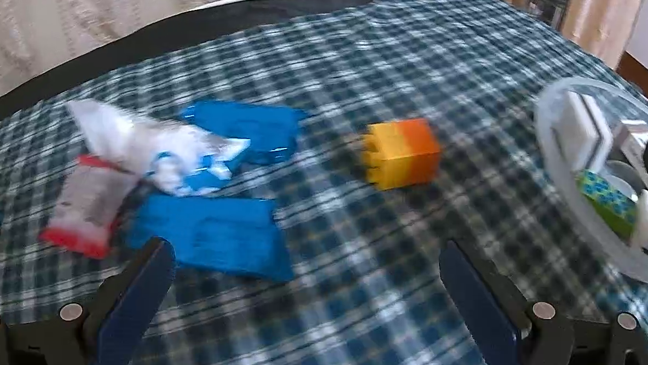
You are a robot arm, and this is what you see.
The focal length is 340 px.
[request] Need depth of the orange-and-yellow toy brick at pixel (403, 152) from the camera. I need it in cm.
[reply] about 19.9 centimetres
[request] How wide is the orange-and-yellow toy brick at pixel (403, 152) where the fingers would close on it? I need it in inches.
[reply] about 1.9 inches
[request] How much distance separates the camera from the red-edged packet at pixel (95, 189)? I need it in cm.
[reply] about 19.1 centimetres
